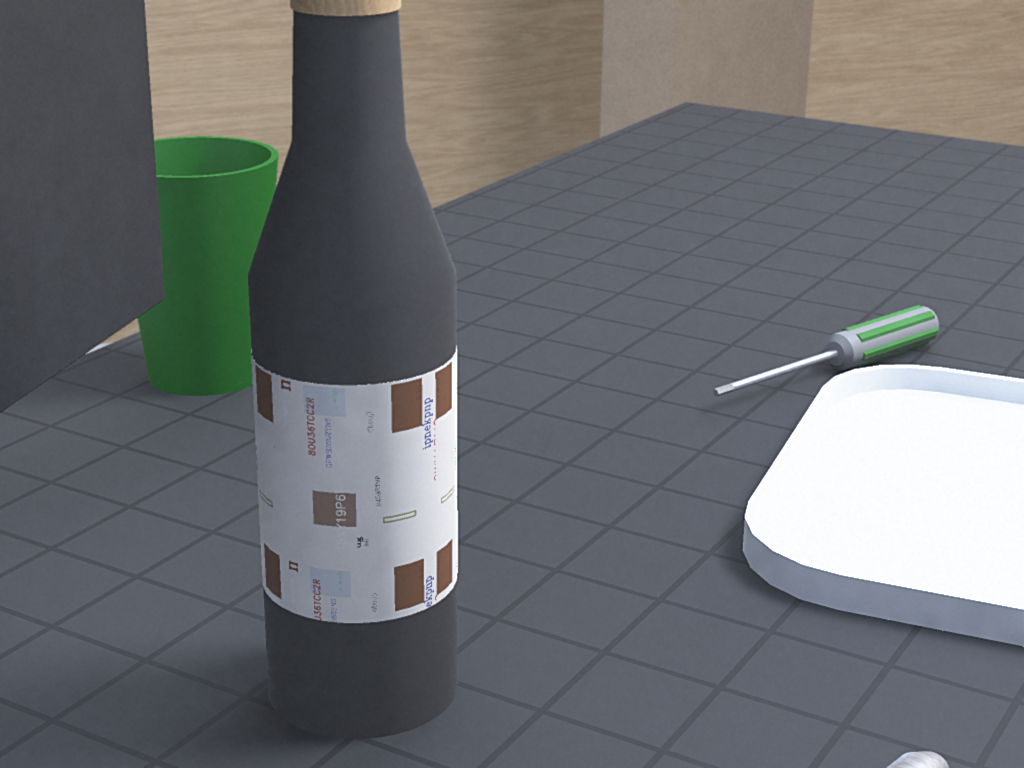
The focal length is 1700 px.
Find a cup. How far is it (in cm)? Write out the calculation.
Location: (206, 261)
Opposite edges: (193, 395), (217, 136)
Span in the image = sqrt((217 - 193)^2 + (395 - 136)^2) = 260 px
Actual span: about 12.1 cm
Depth = focal length * actual span / span in the image = 1700 * 12.1 / 260 = 79.1 cm
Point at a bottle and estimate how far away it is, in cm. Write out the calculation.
Location: (355, 396)
Opposite edges: (252, 369), (456, 369)
Span in the image = 456 - 252 = 204 px
Actual span: about 5.8 cm
Depth = focal length * actual span / span in the image = 1700 * 5.8 / 204 = 48.3 cm
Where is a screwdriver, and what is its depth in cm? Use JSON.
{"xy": [861, 344], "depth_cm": 79.8}
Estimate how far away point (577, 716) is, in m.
0.527
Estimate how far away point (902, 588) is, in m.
0.579
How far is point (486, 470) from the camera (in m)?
0.696
